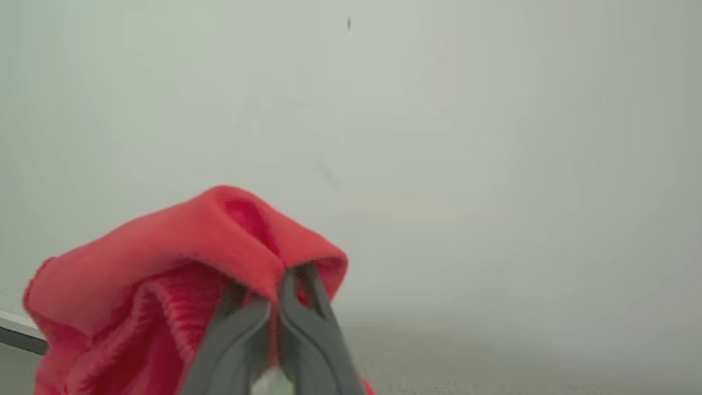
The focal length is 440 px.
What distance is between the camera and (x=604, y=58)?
43.4 centimetres

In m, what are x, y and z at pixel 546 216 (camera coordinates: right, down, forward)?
(0.205, 0.020, 0.492)

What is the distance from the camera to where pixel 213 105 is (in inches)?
18.54

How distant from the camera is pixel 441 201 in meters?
0.494

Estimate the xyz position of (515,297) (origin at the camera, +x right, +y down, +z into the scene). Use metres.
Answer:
(0.190, 0.117, 0.531)

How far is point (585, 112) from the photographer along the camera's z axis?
45.2 centimetres

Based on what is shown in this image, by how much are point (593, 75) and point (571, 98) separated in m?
0.026

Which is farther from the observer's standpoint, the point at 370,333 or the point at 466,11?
the point at 370,333

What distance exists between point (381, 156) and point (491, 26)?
0.158m

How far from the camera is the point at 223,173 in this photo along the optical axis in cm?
49.9

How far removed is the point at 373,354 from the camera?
1.901 feet

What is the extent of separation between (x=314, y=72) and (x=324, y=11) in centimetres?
5.9

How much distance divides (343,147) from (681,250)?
0.372 metres

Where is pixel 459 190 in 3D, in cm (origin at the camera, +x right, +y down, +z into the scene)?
(11.4, -0.7, 48.8)

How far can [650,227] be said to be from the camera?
0.489m

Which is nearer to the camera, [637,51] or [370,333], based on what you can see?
[637,51]

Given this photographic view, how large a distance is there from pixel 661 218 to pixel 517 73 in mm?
217

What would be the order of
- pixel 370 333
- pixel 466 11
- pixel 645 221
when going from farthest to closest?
pixel 370 333 > pixel 645 221 > pixel 466 11

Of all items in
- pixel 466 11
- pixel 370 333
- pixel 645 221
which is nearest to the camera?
pixel 466 11

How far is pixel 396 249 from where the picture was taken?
0.520 metres

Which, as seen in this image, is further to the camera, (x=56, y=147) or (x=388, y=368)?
(x=388, y=368)

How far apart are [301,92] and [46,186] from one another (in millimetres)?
372

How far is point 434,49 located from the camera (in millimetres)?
440
